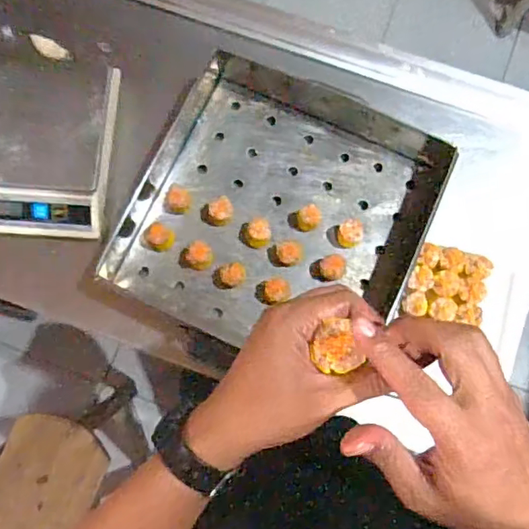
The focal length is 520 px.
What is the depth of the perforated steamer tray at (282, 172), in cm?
72.5
